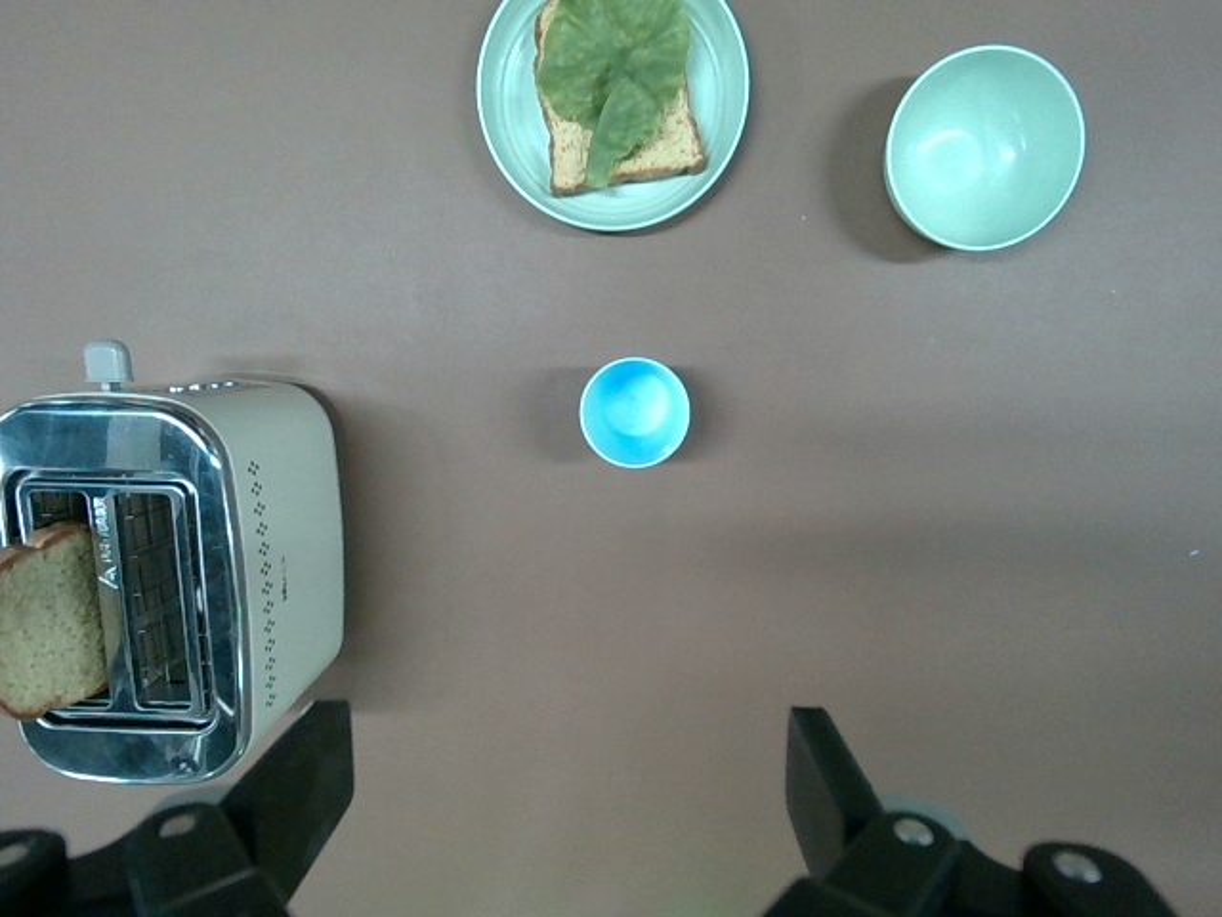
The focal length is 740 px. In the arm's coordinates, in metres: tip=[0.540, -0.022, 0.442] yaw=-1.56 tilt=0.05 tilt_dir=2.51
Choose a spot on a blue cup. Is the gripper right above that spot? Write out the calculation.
Blue cup: at (634, 411)
Spot straight below the gripper: (622, 471)
Offset right in the picture ≈ 0.011 m
Offset up in the picture ≈ 0.050 m
Picture right, in the arm's axes = (cos(yaw), sin(yaw)) = (cos(-1.56), sin(-1.56)) = (0.011, -1.000)
Picture up, in the arm's axes = (-sin(yaw), cos(yaw)) = (1.000, 0.011)
Move = offset right × picture right + offset up × picture up = 0.011 × (0.011, -1.000) + 0.050 × (1.000, 0.011) = (0.050, -0.010) m
Goal = tip + move = (0.540, -0.022) + (0.050, -0.010) = (0.590, -0.032) m
Length of the move = √(0.050² + (-0.010)²) = 0.051 m
Lined up (within 0.02 m)? 0.051 ≥ 0.02, so no
